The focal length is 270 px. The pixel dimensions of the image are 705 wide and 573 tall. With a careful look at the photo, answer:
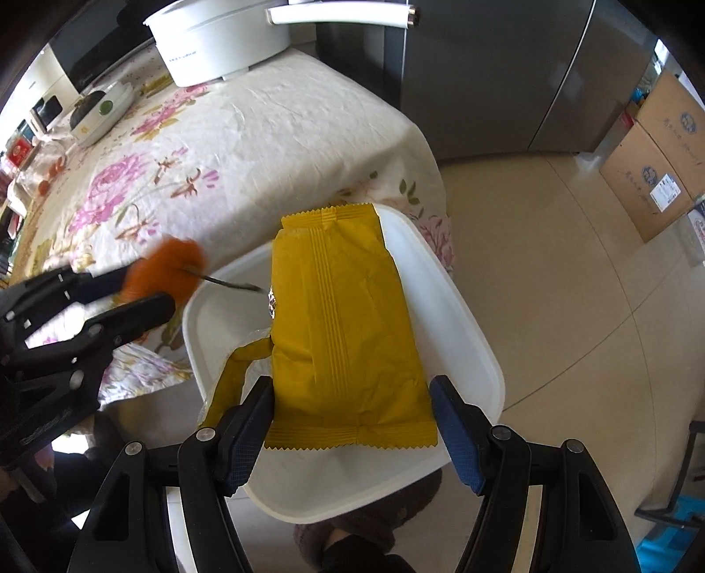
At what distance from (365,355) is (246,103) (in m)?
0.313

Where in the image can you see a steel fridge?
(485, 79)

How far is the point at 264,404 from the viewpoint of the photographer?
9.5 centimetres

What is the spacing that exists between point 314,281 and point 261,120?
217 millimetres

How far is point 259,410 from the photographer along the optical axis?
90 millimetres

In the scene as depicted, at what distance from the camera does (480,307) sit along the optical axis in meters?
0.461

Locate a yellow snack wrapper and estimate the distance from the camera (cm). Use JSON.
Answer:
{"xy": [344, 335], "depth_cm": 10.5}

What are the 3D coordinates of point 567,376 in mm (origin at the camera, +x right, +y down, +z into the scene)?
(437, 136, 418)

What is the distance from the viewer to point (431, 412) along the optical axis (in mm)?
102

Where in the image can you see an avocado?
(84,108)

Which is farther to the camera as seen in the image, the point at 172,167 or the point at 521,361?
the point at 521,361

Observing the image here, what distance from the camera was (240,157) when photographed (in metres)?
0.193

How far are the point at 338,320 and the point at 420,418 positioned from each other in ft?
0.170

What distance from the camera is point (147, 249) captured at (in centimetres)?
16.8

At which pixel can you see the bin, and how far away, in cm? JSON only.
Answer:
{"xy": [467, 335], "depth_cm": 19.5}

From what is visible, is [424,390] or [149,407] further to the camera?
[149,407]

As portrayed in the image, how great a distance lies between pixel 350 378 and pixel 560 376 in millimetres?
536

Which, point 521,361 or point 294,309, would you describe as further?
point 521,361

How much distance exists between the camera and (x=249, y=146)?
0.197m

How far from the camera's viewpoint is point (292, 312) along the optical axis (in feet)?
0.356

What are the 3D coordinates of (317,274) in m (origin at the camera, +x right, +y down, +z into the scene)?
(-0.016, -0.015, 0.114)
